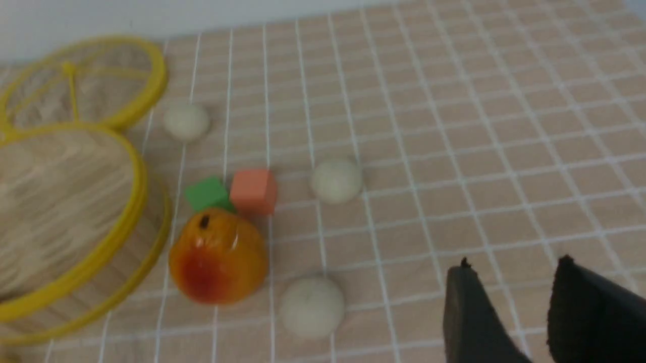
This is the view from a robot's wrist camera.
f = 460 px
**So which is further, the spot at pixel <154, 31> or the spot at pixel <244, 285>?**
spot at pixel <154, 31>

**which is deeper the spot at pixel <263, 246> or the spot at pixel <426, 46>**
spot at pixel <426, 46>

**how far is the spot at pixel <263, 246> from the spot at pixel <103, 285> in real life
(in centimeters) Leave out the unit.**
13.8

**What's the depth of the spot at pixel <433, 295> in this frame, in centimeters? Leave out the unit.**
37.3

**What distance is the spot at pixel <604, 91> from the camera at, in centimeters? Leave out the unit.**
48.7

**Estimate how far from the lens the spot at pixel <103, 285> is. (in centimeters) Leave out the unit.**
38.3

